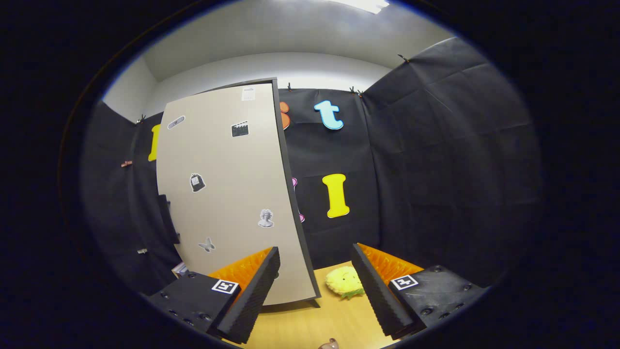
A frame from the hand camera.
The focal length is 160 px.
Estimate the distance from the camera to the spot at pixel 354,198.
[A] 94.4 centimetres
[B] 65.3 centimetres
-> A
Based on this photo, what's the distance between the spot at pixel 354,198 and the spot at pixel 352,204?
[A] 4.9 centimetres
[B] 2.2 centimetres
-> A
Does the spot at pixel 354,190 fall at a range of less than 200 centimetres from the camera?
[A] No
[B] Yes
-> B
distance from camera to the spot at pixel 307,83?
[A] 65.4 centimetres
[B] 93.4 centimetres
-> B
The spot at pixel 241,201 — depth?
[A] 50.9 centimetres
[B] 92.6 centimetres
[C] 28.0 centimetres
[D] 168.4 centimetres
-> C
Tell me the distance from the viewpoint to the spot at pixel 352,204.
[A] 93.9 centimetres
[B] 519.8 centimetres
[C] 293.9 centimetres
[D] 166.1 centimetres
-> A
